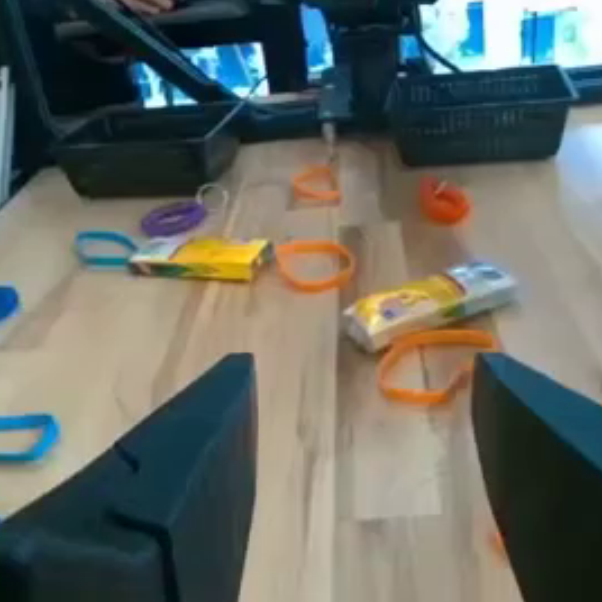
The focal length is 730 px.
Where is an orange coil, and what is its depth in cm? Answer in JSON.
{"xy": [306, 245], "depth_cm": 51.5}
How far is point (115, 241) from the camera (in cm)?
56.7
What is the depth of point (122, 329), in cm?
45.1
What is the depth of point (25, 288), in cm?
51.5
